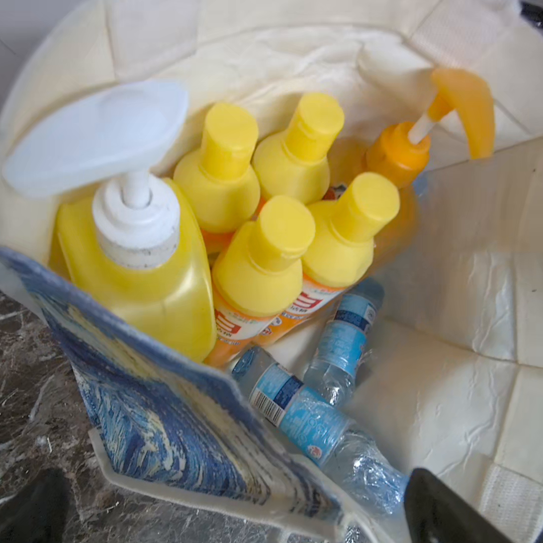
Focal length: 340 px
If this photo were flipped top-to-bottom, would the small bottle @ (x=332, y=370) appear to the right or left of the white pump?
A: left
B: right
B
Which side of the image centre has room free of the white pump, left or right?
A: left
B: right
B
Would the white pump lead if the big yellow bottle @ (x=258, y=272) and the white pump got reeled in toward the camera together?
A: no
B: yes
B
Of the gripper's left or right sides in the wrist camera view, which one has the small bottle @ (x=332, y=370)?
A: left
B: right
B
